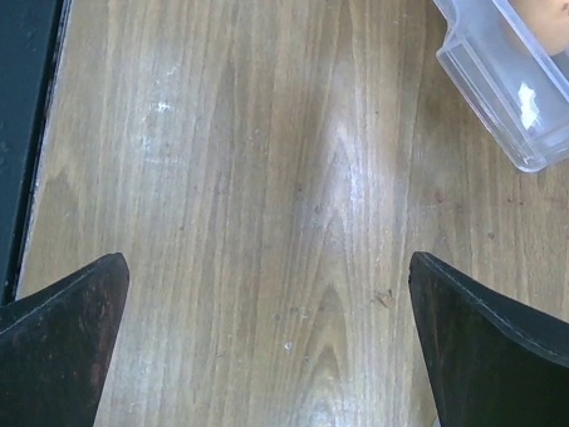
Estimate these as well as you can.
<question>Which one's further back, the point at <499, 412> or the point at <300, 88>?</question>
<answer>Probably the point at <300, 88>.</answer>
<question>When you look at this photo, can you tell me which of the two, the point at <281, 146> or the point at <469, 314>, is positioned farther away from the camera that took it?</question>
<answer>The point at <281, 146> sits farther back.</answer>
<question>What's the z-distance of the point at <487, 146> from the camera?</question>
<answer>Roughly 313 mm.</answer>
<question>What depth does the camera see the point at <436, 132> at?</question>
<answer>Roughly 313 mm.</answer>
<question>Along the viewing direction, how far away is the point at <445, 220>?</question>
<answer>It's 305 mm away.</answer>
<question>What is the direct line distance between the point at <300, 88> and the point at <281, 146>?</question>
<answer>About 40 mm, straight-line.</answer>
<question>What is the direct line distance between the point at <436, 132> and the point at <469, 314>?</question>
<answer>Roughly 232 mm in a straight line.</answer>
